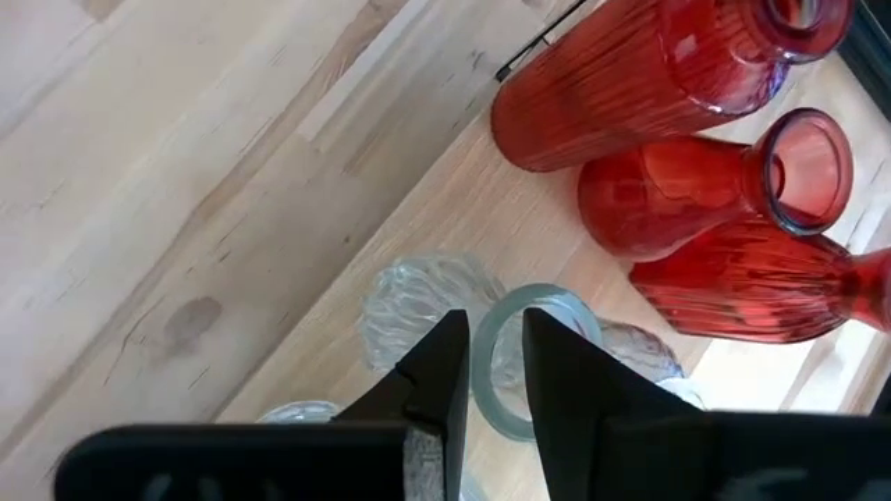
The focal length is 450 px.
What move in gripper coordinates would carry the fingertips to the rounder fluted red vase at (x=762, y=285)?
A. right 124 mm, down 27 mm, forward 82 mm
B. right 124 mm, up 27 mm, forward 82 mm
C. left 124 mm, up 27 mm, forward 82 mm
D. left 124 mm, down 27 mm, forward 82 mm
A
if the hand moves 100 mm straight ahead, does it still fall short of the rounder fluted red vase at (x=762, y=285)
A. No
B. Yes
A
